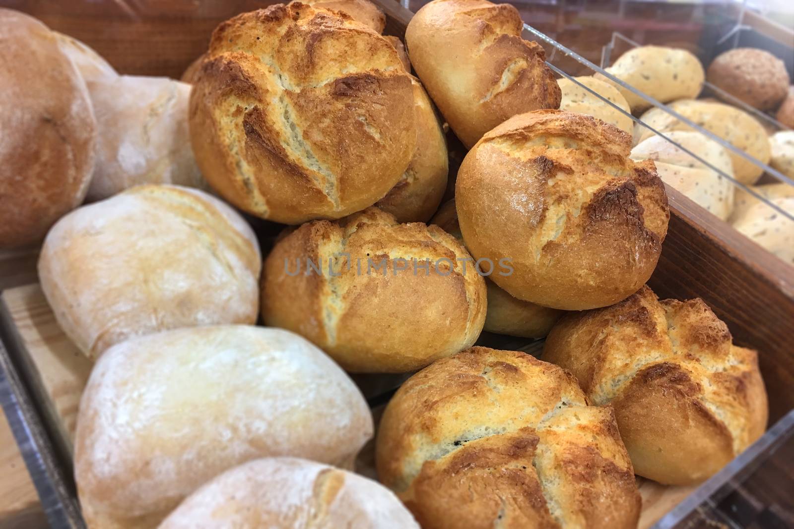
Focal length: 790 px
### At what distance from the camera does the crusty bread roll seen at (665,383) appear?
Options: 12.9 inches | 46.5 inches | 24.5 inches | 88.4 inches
12.9 inches

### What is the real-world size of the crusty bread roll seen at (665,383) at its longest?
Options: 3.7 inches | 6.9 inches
3.7 inches

